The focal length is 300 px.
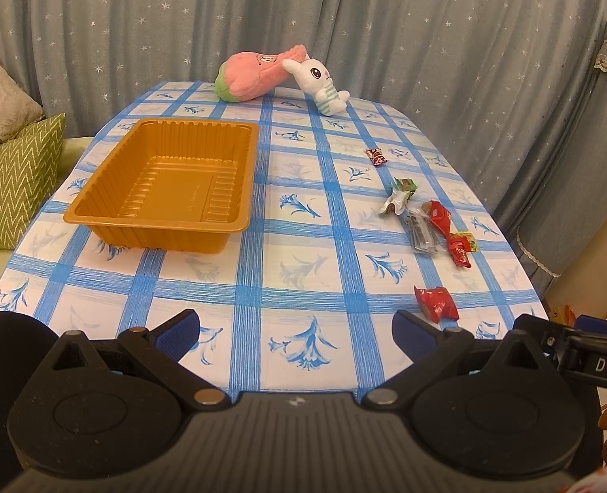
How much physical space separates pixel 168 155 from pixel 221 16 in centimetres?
59.1

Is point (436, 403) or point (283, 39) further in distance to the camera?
point (283, 39)

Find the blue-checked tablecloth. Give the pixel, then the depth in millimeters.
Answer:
(300, 235), 384 millimeters

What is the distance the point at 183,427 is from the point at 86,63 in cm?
120.0

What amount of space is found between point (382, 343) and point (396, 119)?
0.73 m

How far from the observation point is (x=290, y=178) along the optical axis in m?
0.48

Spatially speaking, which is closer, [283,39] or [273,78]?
[273,78]

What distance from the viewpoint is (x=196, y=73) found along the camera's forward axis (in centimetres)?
80.8

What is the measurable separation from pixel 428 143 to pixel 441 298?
559 mm

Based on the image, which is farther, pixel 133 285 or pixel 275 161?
pixel 275 161

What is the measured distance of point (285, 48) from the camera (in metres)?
0.75

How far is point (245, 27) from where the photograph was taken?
752 mm

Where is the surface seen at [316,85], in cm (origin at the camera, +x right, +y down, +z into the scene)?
(3.3, -38.5, 63.3)

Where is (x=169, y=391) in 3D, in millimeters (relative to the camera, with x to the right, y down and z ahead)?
(-33, 36, 62)

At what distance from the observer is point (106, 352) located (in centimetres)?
7.6

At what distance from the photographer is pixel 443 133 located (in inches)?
41.38

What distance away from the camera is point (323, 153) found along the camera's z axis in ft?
1.82

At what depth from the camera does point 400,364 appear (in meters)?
0.28

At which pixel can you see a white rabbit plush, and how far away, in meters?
[319,85], 0.636 meters
